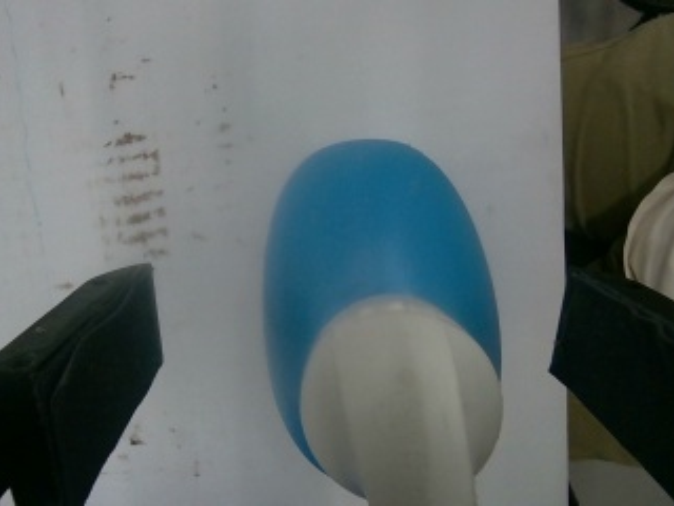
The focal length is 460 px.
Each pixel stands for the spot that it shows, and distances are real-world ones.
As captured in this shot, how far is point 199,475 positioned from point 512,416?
191 millimetres

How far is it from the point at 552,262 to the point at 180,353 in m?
0.22

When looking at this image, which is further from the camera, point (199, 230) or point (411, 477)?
point (199, 230)

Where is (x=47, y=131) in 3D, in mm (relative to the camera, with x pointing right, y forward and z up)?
(-166, 251, 70)

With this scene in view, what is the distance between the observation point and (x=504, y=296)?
26.4 cm

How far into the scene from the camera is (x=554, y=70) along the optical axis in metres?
0.25

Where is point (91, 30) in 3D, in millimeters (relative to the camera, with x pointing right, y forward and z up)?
(-137, 246, 124)

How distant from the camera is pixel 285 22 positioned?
248 mm

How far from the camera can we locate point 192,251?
0.852 feet

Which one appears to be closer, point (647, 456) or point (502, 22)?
point (647, 456)

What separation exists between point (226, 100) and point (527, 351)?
22.2 cm

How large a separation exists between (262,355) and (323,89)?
0.15 meters

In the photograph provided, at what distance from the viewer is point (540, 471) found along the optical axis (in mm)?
275

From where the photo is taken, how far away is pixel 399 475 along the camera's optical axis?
0.227 ft

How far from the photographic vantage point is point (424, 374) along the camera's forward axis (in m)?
0.07

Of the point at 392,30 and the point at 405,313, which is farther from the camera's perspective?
the point at 392,30

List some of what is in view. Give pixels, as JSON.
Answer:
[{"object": "bottle", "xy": [380, 262]}]

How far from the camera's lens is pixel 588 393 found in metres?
0.09
